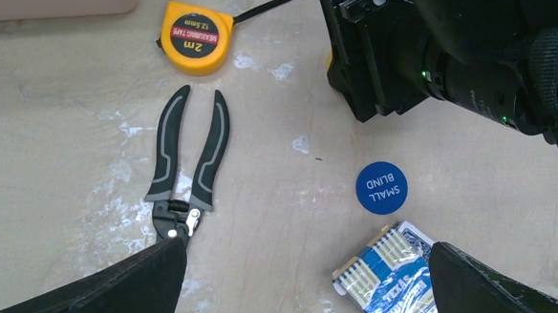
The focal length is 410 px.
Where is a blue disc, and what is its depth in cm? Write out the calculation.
Pixel: (382, 189)
Edges: (355, 188), (407, 188)
Apparent size = 407 - 355 = 52 px
Physical size ~ 4.9 cm
Distance = focal length * physical size / apparent size = 410 * 4.9 / 52 = 38.6 cm
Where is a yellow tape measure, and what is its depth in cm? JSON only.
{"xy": [194, 41], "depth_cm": 34.8}
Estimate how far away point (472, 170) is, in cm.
40.2
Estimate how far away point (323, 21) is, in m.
0.391
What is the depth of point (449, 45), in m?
0.186
